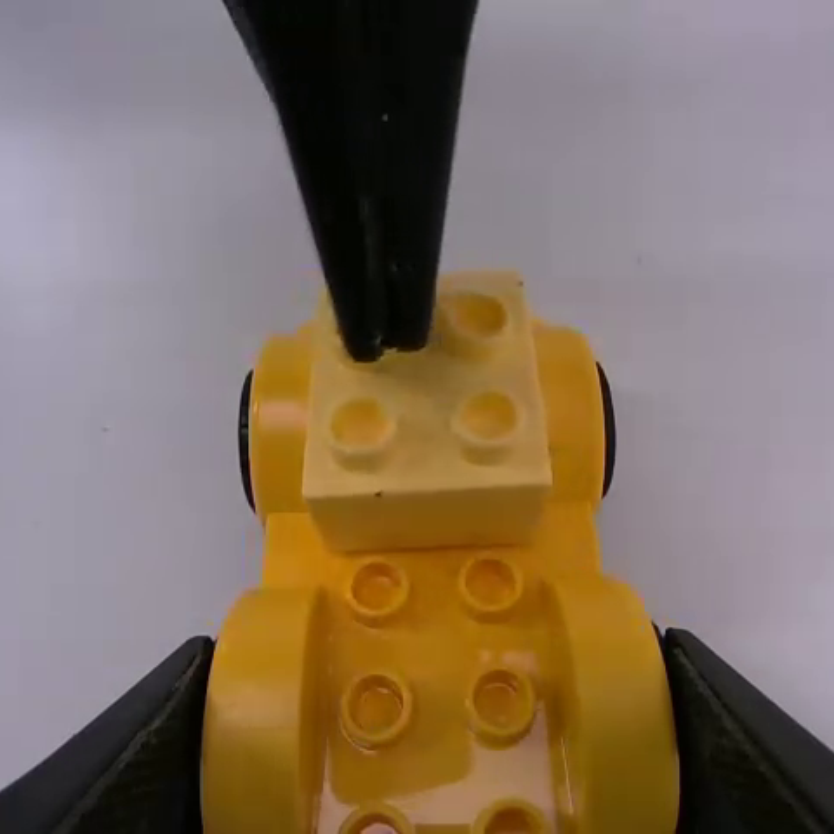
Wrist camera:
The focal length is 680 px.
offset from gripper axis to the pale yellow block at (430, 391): left by 0.2 cm, up by 3.8 cm
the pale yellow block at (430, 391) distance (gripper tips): 4.0 cm
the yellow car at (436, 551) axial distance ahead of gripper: 0.7 cm
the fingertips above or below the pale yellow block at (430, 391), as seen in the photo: below
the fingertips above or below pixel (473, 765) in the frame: above
